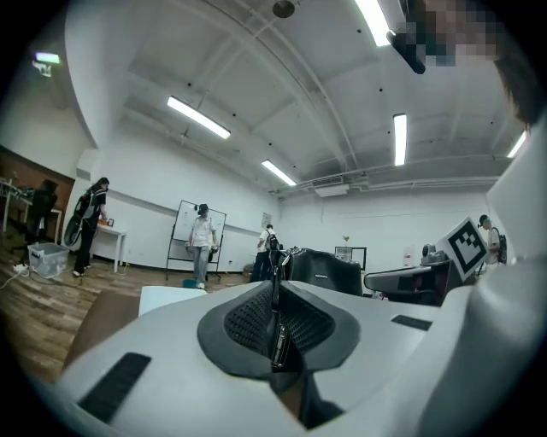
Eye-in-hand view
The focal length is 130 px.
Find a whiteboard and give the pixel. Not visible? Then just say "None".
(185, 222)
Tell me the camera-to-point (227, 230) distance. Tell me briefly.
Its depth is about 3.64 metres.
